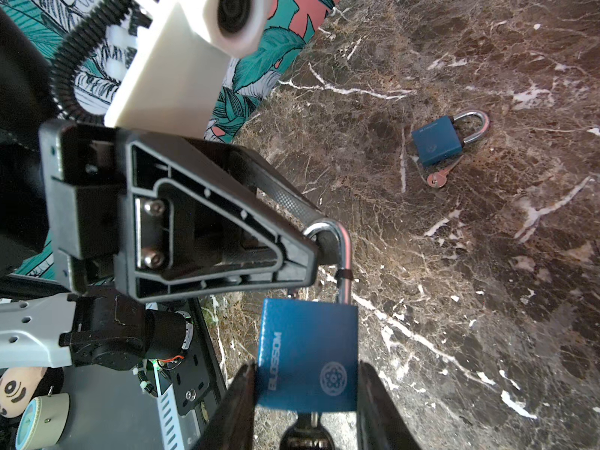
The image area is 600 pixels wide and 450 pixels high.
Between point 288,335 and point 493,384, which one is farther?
point 493,384

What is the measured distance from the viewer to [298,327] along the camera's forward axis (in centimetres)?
8.9

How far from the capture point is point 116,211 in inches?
4.10

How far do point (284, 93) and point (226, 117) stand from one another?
0.501 ft

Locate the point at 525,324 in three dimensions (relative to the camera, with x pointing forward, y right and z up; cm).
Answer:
(19.5, 17.9, -7.4)

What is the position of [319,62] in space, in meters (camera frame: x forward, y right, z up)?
(0.463, 0.036, 0.272)

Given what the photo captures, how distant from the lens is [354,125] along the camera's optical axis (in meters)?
0.365

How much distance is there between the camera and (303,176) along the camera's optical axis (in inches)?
15.14

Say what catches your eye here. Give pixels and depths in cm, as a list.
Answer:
- shackle [345,253]: 10.5 cm
- key [308,428]: 8.3 cm
- blue padlock [308,342]: 8.8 cm

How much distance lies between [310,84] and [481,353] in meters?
0.436

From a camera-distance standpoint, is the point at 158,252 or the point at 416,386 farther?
the point at 416,386

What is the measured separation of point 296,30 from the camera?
542 millimetres

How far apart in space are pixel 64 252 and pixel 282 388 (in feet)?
0.327

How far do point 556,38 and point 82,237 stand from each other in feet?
1.379

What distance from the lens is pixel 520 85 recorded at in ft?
0.856

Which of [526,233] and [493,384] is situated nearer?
[493,384]

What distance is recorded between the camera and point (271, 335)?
0.088 metres

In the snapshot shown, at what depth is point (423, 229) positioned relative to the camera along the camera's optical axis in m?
0.263
